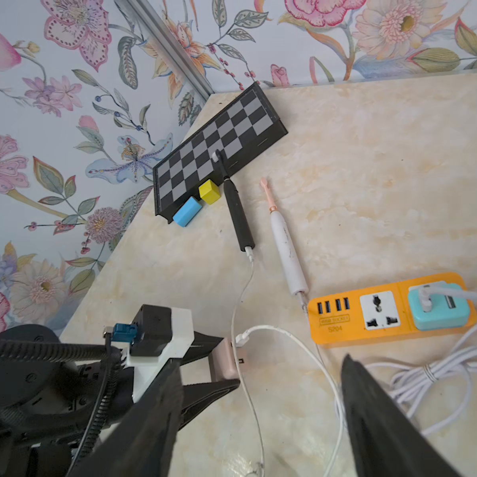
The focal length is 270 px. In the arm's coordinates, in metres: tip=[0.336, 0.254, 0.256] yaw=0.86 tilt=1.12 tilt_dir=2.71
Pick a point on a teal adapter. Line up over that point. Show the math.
Teal adapter: at (435, 305)
Spot straight below the gripper: (380, 405)
Offset right in the image ≈ 0.072 m
Offset up in the image ≈ 0.066 m
Image right, in the arm's axes = (cos(yaw), sin(yaw)) = (cos(0.86), sin(0.86)) = (0.652, 0.758)
Image up, in the arm's axes = (-sin(yaw), cos(yaw)) = (-0.758, 0.652)
Move = offset right * image right + offset up * image up = 0.072 * (0.652, 0.758) + 0.066 * (-0.758, 0.652) = (-0.003, 0.098) m
New position = tip + move = (0.336, 0.254) + (-0.003, 0.098) = (0.333, 0.352) m
Distance to move = sqrt((-0.003)^2 + 0.098^2) = 0.098 m
Lined up to begin with (within 0.02 m)? 0.098 >= 0.02, so no
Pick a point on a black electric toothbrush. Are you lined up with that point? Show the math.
Black electric toothbrush: at (239, 219)
Spot straight below the gripper: (380, 405)
Offset right in the image ≈ -0.164 m
Offset up in the image ≈ 0.251 m
Image right, in the arm's axes = (cos(yaw), sin(yaw)) = (cos(0.86), sin(0.86)) = (0.652, 0.758)
Image up, in the arm's axes = (-sin(yaw), cos(yaw)) = (-0.758, 0.652)
Move = offset right * image right + offset up * image up = -0.164 * (0.652, 0.758) + 0.251 * (-0.758, 0.652) = (-0.297, 0.039) m
New position = tip + move = (0.336, 0.254) + (-0.297, 0.039) = (0.039, 0.293) m
Distance to move = sqrt((-0.297)^2 + 0.039^2) = 0.300 m
Lined up (within 0.02 m)? 0.300 >= 0.02, so no
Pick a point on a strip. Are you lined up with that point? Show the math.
Strip: at (385, 309)
Spot straight below the gripper: (380, 405)
Offset right in the image ≈ 0.029 m
Offset up in the image ≈ 0.078 m
Image right, in the arm's axes = (cos(yaw), sin(yaw)) = (cos(0.86), sin(0.86)) = (0.652, 0.758)
Image up, in the arm's axes = (-sin(yaw), cos(yaw)) = (-0.758, 0.652)
Move = offset right * image right + offset up * image up = 0.029 * (0.652, 0.758) + 0.078 * (-0.758, 0.652) = (-0.040, 0.073) m
New position = tip + move = (0.336, 0.254) + (-0.040, 0.073) = (0.296, 0.327) m
Distance to move = sqrt((-0.040)^2 + 0.073^2) = 0.083 m
Lined up (within 0.02 m)? 0.083 >= 0.02, so no
